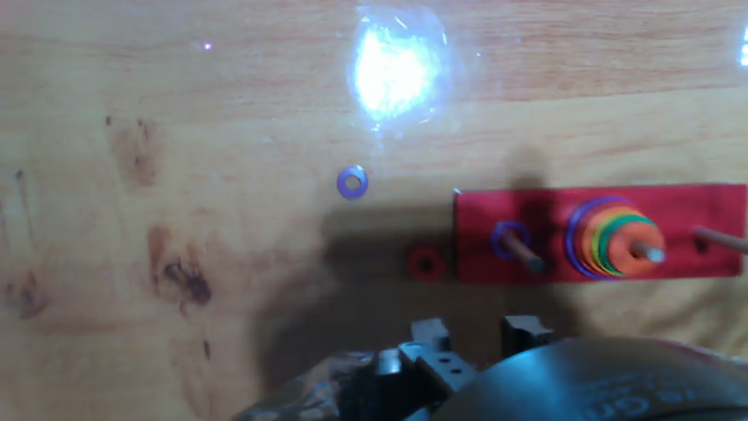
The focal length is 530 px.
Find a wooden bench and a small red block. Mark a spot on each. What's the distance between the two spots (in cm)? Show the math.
Wooden bench: at (175, 139), depth ~ 32.4 cm
Small red block: at (426, 262), depth ~ 33.9 cm
Difference in the image plane ~ 17.2 cm
Depth difference = 33.9 - 32.4 = 1.5 cm
Distance = sqrt(difference in the image plane**2 + depth difference**2) = sqrt(17.2**2 + 1.5**2) = 17.3 cm
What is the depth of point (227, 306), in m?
0.343
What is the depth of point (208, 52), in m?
0.316
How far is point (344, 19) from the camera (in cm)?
31.5
